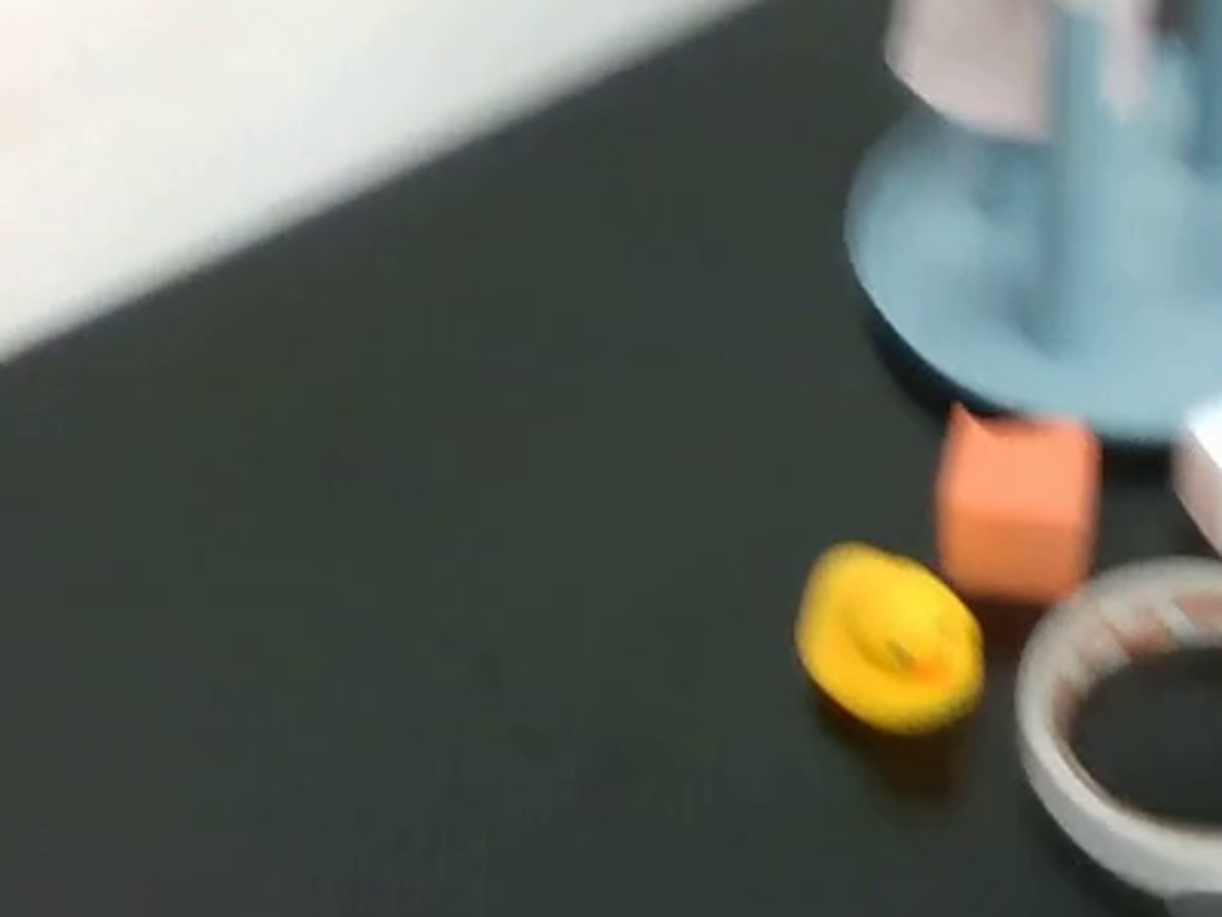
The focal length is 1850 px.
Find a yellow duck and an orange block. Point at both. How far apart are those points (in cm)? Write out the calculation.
Yellow duck: at (887, 640), depth ≈ 50.5 cm
Orange block: at (1015, 481), depth ≈ 53.6 cm
Offset in the image plane ≈ 6.1 cm
Depth offset = 53.6 − 50.5 = 3.1 cm
Straight-line distance = √(offset in the image plane² + depth offset²) = √(6.1² + 3.1²) = 6.8 cm
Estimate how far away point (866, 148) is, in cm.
69.4
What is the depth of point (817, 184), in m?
0.683
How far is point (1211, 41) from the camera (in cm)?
63.0
